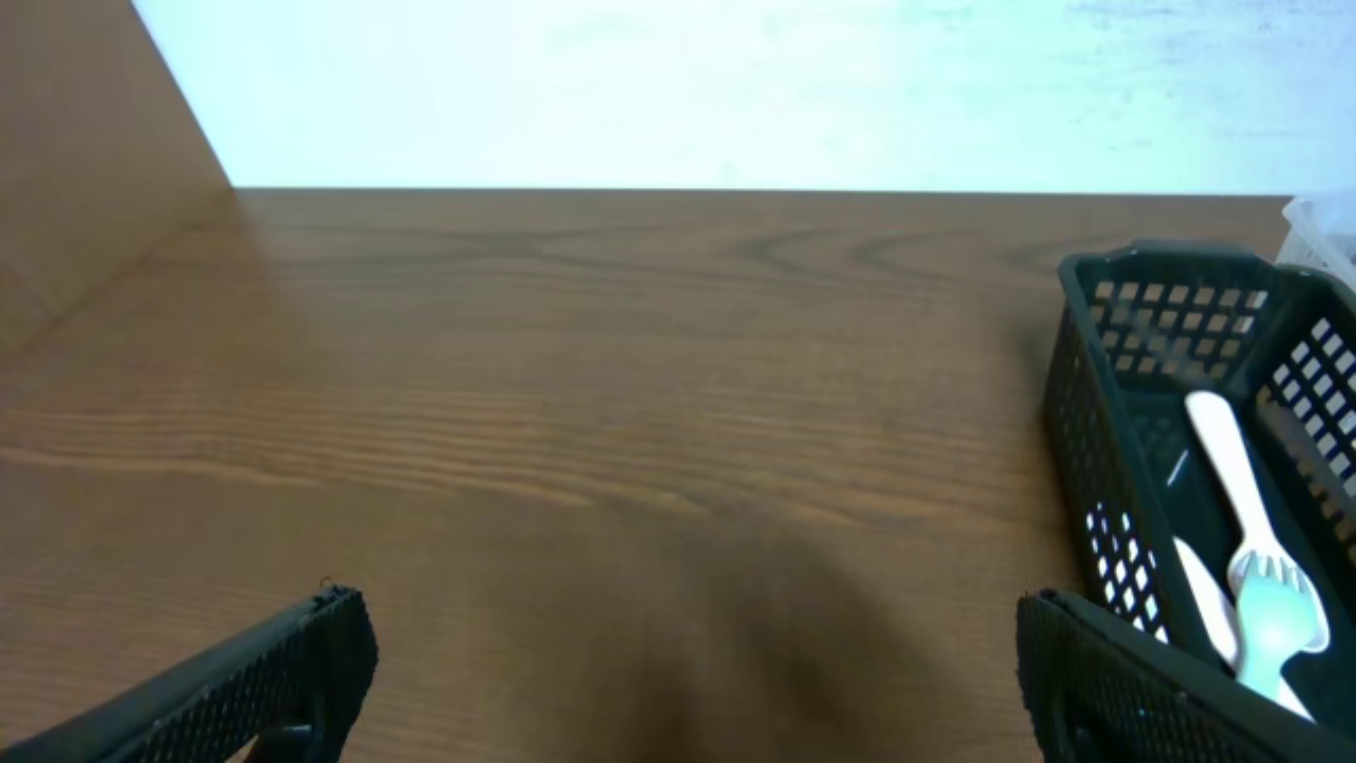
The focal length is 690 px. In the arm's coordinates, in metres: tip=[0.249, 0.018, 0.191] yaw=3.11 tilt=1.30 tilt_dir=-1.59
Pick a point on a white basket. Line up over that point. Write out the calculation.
White basket: pixel (1321, 242)
Where the gripper would land: below the image
Error right in the image: about 0.323 m
Error up in the image: about 0.264 m
Image right, in the arm's axes = (cos(yaw), sin(yaw)) = (cos(3.11), sin(3.11)) = (-1.000, 0.032)
Image up, in the arm's axes = (-sin(yaw), cos(yaw)) = (-0.032, -1.000)
Move = error right * image right + error up * image up = 0.323 * (-1.000, 0.032) + 0.264 * (-0.032, -1.000) = (-0.331, -0.254) m
Target = tip + move = (0.249, 0.018) + (-0.331, -0.254) = (-0.082, -0.236) m
Distance to move = sqrt((-0.331)^2 + (-0.254)^2) = 0.417 m
Lined up to begin with (within 0.02 m)? 0.417 >= 0.02, so no
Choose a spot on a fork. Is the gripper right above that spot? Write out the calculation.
Fork: pixel (1278, 617)
Where the gripper would land: below the image
Error right in the image: about 0.233 m
Error up in the image: about 0.095 m
Image right, in the arm's axes = (cos(yaw), sin(yaw)) = (cos(3.11), sin(3.11)) = (-1.000, 0.032)
Image up, in the arm's axes = (-sin(yaw), cos(yaw)) = (-0.032, -1.000)
Move = error right * image right + error up * image up = 0.233 * (-1.000, 0.032) + 0.095 * (-0.032, -1.000) = (-0.236, -0.088) m
Target = tip + move = (0.249, 0.018) + (-0.236, -0.088) = (0.013, -0.070) m
Distance to move = sqrt((-0.236)^2 + (-0.088)^2) = 0.252 m
Lined up (within 0.02 m)? 0.252 >= 0.02, so no
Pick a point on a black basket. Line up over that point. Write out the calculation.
Black basket: pixel (1183, 310)
Where the gripper would land: below the image
Error right in the image: about 0.258 m
Error up in the image: about 0.248 m
Image right, in the arm's axes = (cos(yaw), sin(yaw)) = (cos(3.11), sin(3.11)) = (-1.000, 0.032)
Image up, in the arm's axes = (-sin(yaw), cos(yaw)) = (-0.032, -1.000)
Move = error right * image right + error up * image up = 0.258 * (-1.000, 0.032) + 0.248 * (-0.032, -1.000) = (-0.266, -0.240) m
Target = tip + move = (0.249, 0.018) + (-0.266, -0.240) = (-0.017, -0.222) m
Distance to move = sqrt((-0.266)^2 + (-0.240)^2) = 0.358 m
Lined up to begin with (within 0.02 m)? 0.358 >= 0.02, so no
